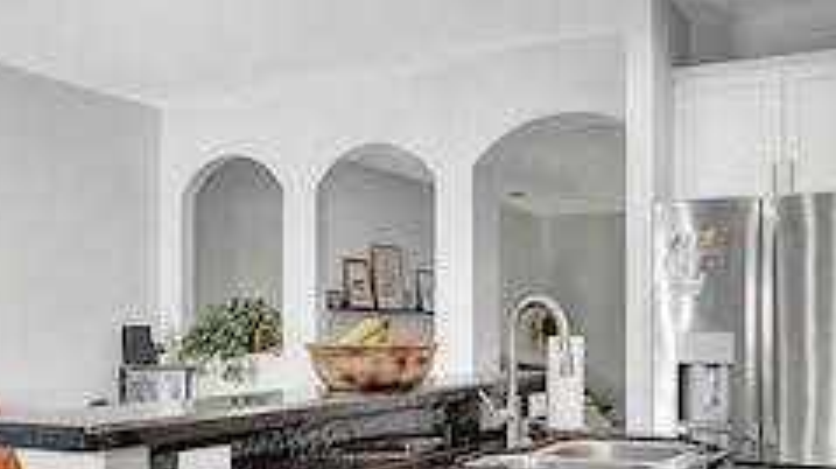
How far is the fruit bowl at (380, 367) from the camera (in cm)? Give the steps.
Edges: (310, 365), (433, 365)
True span ≈ 30.2 cm
Span in pixels = 433 - 310 = 123 px
Focal length ≈ 930 px
Depth = focal length × true span / span in pixels = 930 × 30.2 / 123 = 228.3 cm
